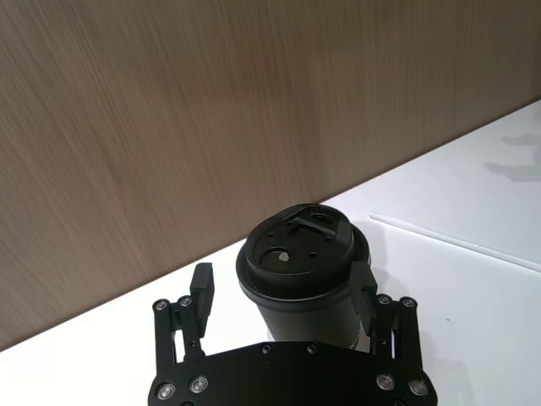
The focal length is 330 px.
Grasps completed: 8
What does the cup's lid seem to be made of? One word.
Plastic
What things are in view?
Lidded cup, gripper, wood-grain panel, white surface
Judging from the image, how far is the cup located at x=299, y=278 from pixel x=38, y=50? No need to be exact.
That's roughly 28 cm.
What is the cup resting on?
A white surface
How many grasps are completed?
8 grasps have been completed.
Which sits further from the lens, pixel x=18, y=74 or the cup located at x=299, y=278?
Pixel x=18, y=74 lies farther out.
